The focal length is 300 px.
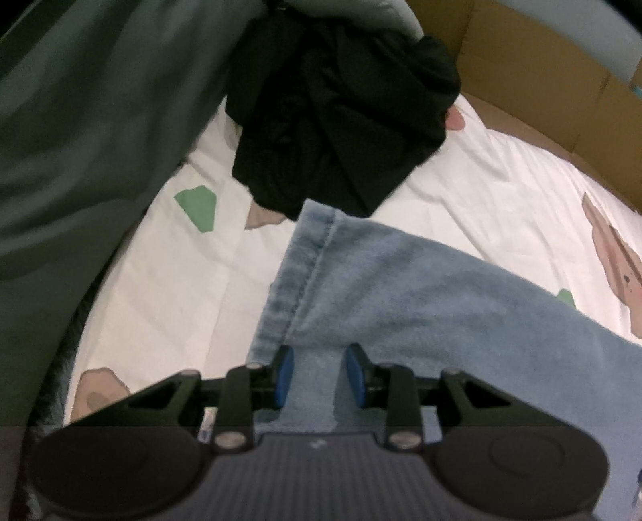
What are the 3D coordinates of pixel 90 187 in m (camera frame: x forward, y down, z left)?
(0.170, -0.068, 0.176)

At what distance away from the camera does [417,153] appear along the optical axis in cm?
25.4

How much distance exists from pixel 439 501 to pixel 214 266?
22.1cm

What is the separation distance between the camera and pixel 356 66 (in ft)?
0.739

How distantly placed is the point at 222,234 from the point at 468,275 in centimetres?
18.9

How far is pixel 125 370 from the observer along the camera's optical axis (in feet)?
0.608

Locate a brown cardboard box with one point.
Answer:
[542,80]

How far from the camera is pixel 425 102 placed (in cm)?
23.0

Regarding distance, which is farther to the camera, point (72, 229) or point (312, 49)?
point (312, 49)

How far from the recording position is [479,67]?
16.88 inches

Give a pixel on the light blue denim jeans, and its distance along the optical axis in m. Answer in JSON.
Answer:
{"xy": [421, 289], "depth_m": 0.154}

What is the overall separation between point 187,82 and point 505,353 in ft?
1.062

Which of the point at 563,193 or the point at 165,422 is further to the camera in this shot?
the point at 563,193

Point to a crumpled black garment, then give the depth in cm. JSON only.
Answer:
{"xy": [341, 120], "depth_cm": 23.7}

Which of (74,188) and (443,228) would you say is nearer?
(74,188)

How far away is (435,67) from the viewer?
0.745 ft

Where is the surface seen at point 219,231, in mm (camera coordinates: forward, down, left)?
(239, -38, 85)

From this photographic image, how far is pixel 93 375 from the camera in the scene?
0.180 metres

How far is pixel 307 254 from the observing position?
15.1 centimetres

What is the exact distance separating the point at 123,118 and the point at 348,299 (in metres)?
0.221
